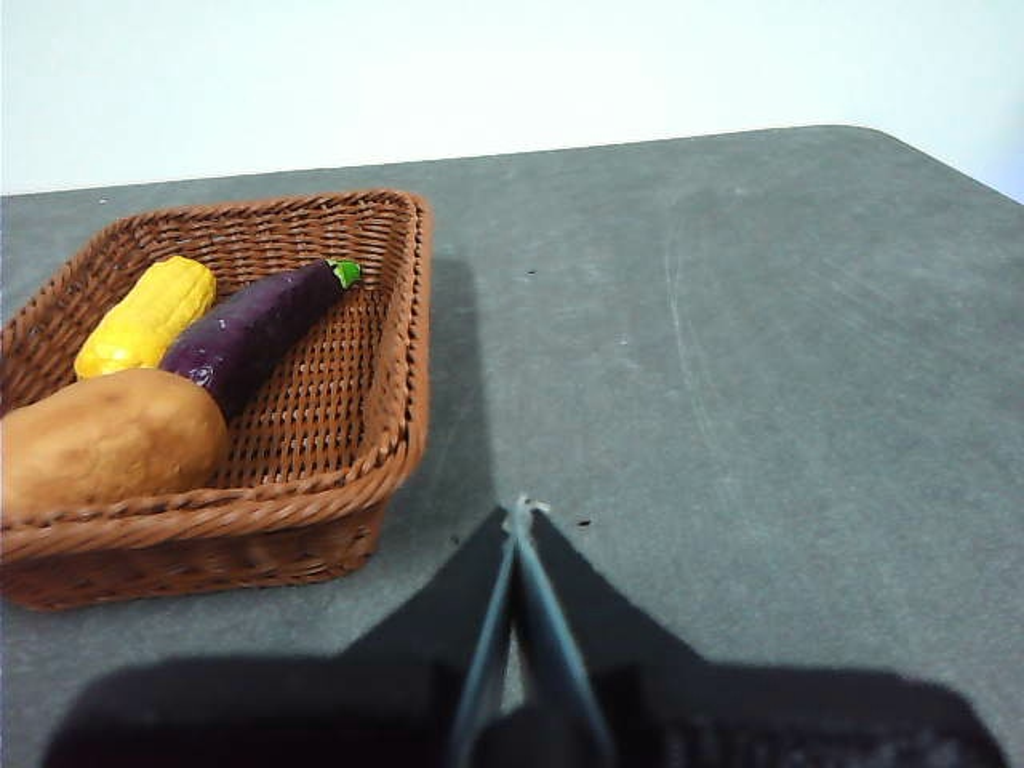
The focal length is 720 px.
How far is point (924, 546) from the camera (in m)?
0.274
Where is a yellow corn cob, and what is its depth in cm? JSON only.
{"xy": [149, 314], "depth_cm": 34.8}
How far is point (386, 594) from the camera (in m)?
0.269
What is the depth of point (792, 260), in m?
0.481
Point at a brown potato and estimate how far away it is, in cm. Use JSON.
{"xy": [104, 440], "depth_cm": 25.0}
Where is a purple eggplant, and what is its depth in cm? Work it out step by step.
Position in the image: (253, 328)
Edge pixels: (235, 295), (293, 348)
Size in the image = sqrt((293 - 235)^2 + (348 - 295)^2) = 79 px
Real size: about 3.7 cm
Depth = focal length * real size / size in the image = 720 * 3.7 / 79 = 33.7 cm
